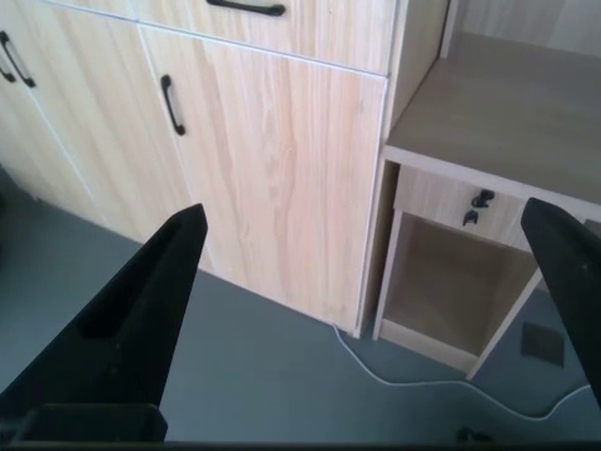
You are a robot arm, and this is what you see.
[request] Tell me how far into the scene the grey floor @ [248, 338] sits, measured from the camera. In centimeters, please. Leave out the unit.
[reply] 111.6
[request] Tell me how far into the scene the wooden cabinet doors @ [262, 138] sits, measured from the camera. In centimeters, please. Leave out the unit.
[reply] 72.5
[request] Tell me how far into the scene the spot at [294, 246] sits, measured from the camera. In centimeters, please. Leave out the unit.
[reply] 89.7
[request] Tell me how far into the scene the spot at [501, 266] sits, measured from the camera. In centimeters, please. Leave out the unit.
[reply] 108.1
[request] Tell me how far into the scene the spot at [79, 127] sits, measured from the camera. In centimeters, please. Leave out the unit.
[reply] 96.0
